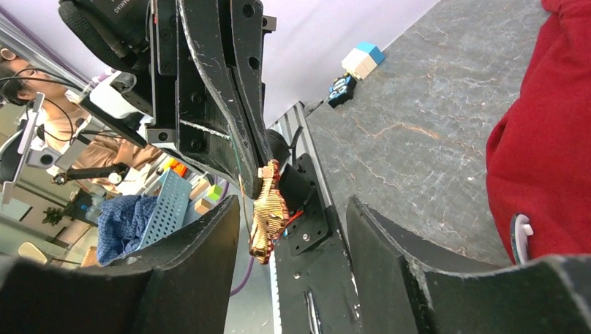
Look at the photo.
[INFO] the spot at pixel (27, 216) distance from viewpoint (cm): 424.1
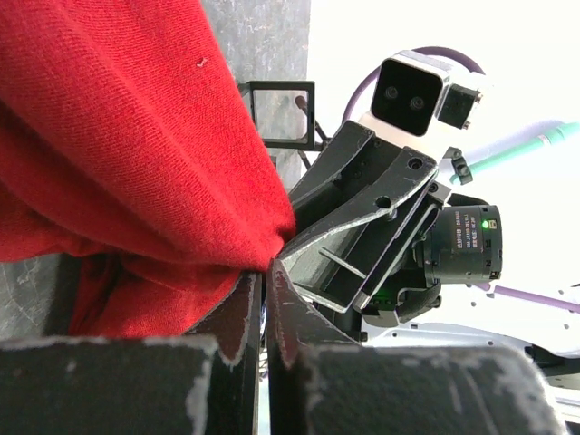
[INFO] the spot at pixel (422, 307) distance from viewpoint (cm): 34.6
